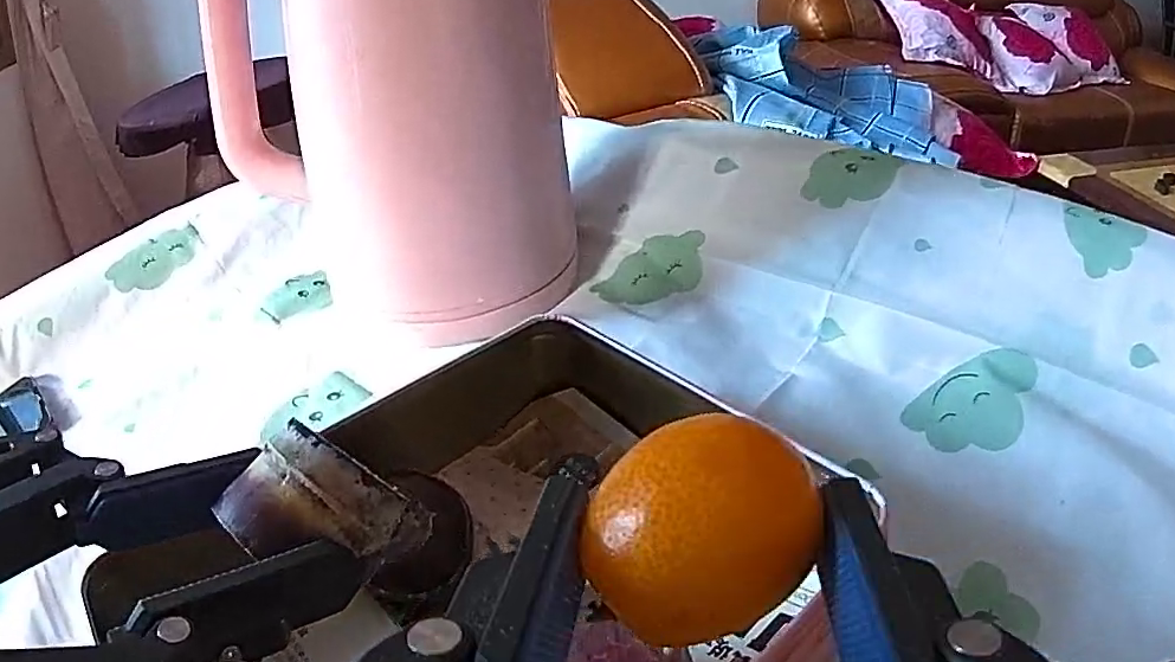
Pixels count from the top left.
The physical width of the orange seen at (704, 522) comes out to 3.7 centimetres.
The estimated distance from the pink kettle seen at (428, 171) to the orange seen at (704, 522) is 24.7 centimetres.
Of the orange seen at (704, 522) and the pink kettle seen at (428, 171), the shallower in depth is the orange.
